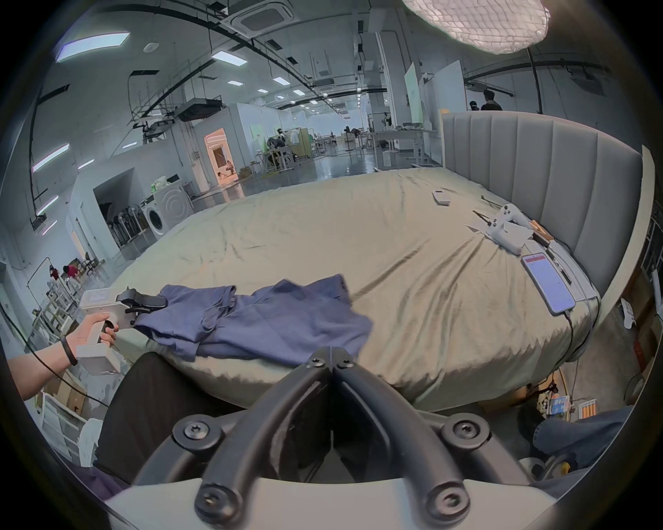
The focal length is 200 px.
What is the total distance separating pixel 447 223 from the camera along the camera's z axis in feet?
1.57

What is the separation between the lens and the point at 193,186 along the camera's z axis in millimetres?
5957

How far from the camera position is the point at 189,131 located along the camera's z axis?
16.534 ft

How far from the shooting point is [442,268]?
34.6 centimetres

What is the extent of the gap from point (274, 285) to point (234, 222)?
581 millimetres

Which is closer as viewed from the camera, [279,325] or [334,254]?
[279,325]

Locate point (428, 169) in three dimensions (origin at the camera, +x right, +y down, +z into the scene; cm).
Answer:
(58.7, -58.1, 100.3)

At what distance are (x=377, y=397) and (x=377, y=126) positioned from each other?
7590mm

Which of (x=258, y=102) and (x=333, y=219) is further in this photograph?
(x=258, y=102)

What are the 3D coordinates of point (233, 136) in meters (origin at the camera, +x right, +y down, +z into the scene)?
(-3.529, -4.620, 5.491)

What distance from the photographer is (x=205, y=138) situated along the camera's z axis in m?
5.48

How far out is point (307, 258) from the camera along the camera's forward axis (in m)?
0.46

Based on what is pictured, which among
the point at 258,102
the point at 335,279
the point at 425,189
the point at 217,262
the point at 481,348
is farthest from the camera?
the point at 258,102

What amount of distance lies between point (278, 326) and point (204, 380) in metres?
0.19

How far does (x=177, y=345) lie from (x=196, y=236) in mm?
713

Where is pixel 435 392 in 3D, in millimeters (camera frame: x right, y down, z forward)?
(143, 177, 209)

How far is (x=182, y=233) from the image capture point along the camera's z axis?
0.93 meters

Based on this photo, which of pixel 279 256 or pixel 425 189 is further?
pixel 425 189

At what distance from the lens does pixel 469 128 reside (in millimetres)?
603

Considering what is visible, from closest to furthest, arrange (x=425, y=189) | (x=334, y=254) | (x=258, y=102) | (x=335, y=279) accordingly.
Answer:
(x=335, y=279) → (x=334, y=254) → (x=425, y=189) → (x=258, y=102)

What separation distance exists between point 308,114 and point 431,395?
7952mm

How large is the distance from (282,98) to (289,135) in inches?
63.42

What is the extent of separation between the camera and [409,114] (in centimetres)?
422.0
